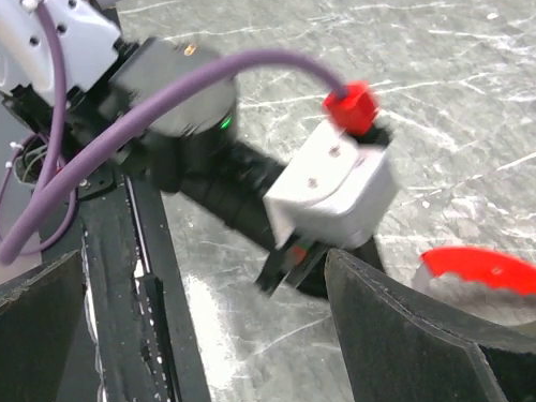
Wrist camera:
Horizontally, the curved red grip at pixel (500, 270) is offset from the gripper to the right.
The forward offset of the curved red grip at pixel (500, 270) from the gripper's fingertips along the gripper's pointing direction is 9.6 centimeters.
